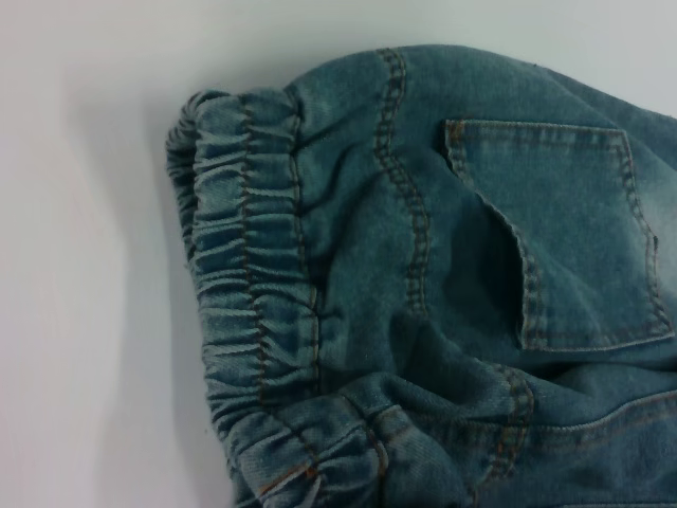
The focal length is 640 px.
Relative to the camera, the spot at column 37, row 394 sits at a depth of 19.0 centimeters.
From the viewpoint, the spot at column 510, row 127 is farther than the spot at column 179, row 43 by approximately 5.1 centimeters.
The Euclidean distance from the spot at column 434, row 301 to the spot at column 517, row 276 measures 3.9 centimeters.
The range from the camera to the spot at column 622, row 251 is 31.1 centimeters.
